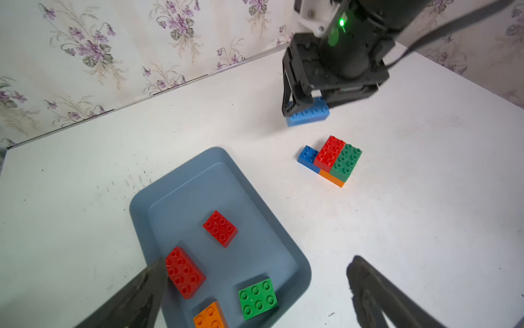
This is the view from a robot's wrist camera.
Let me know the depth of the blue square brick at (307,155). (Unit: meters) Roughly 0.366 meters.
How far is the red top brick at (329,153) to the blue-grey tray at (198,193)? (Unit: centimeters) The distance is about 25.7 centimeters.
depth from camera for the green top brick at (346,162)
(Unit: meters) That's 0.329 meters.
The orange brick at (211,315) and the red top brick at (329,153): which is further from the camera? That's the red top brick.
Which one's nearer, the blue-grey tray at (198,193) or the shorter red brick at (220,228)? The shorter red brick is in front.
